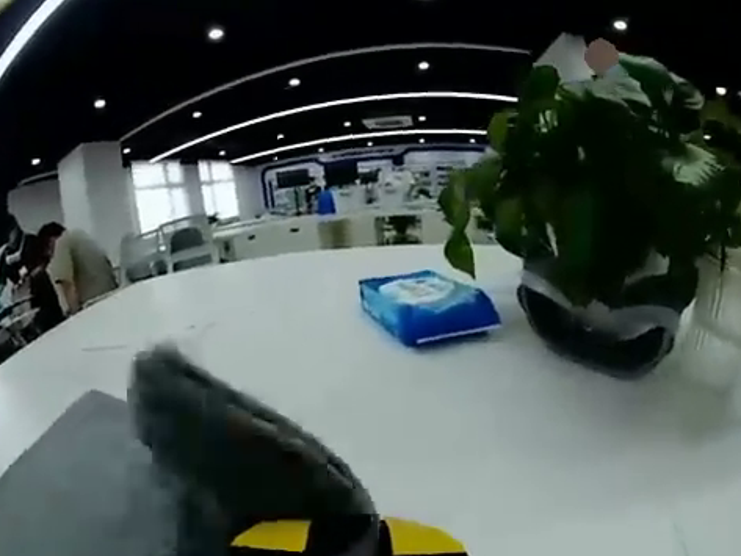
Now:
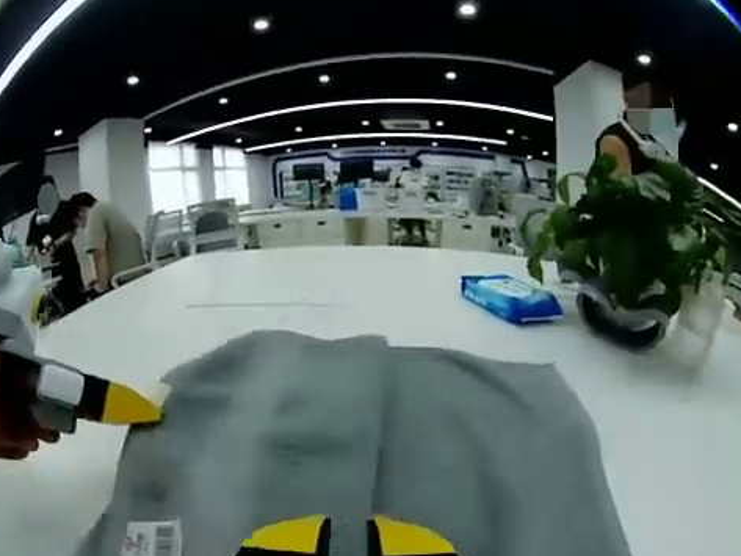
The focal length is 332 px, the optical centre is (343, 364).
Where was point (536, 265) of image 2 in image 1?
[462, 251]
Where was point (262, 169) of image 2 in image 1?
[251, 180]
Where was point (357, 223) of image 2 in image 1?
[336, 226]
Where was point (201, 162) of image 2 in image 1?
[187, 177]
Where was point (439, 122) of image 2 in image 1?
[421, 117]
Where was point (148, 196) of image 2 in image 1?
[134, 217]
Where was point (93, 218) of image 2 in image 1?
[59, 249]
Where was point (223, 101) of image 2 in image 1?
[196, 114]
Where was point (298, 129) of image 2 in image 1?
[280, 136]
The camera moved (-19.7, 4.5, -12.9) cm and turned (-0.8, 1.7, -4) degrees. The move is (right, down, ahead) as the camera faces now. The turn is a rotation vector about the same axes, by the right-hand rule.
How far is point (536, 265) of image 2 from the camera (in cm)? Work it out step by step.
Same point in image 1: (462, 251)
Lens distortion: too large to triangulate
Estimated depth ≈ 48.3 cm
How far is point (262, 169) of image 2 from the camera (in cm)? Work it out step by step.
Same point in image 1: (251, 180)
Lens distortion: too large to triangulate
Estimated depth ≈ 558.4 cm
